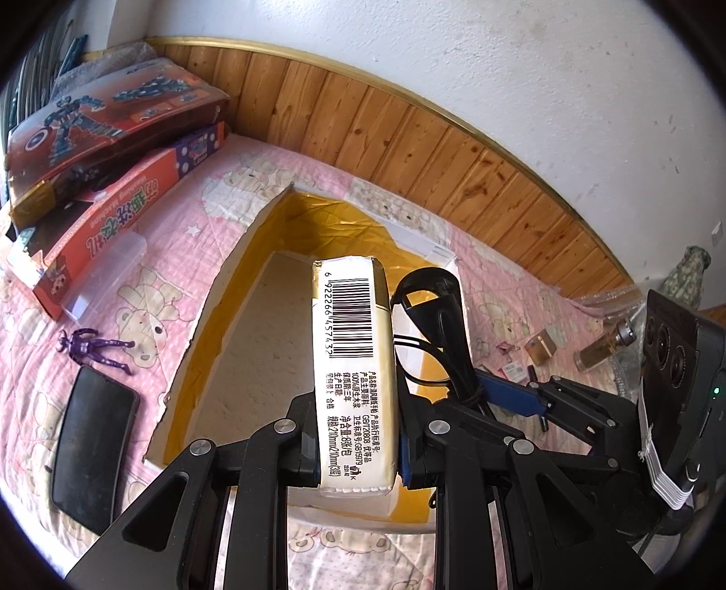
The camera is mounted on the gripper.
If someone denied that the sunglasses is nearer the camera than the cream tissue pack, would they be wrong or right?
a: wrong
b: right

b

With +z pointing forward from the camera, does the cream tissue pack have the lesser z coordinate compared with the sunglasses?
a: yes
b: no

a

